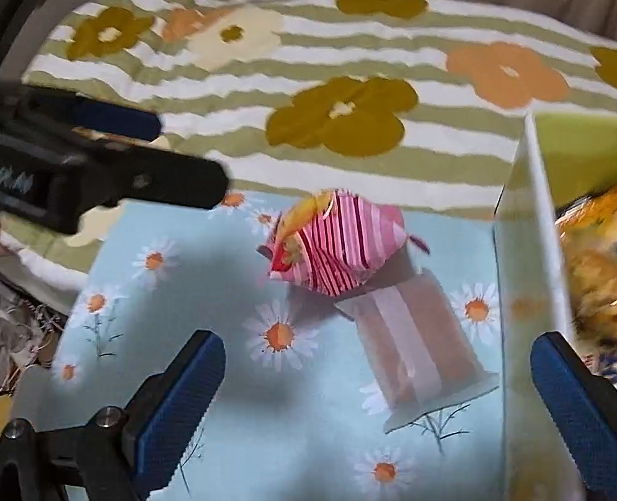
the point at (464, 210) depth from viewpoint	523 millimeters.
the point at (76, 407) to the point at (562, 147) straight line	439 millimeters.
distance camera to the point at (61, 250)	595 millimeters.
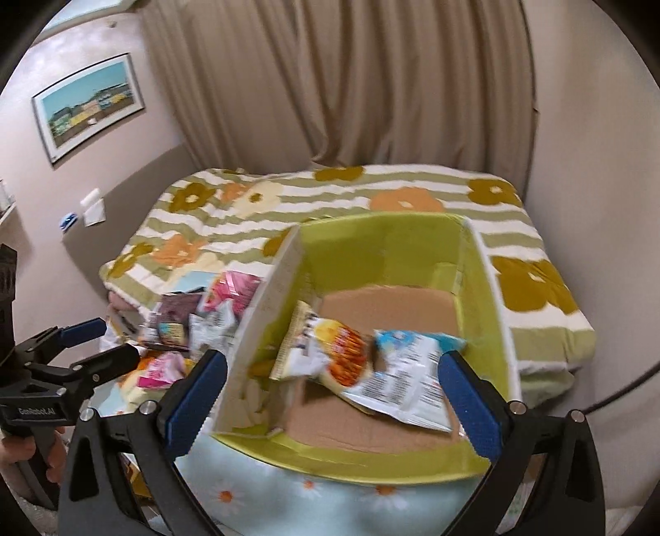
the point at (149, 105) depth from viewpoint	1056 millimeters.
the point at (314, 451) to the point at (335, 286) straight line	254 millimeters.
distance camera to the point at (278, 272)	313 millimeters.
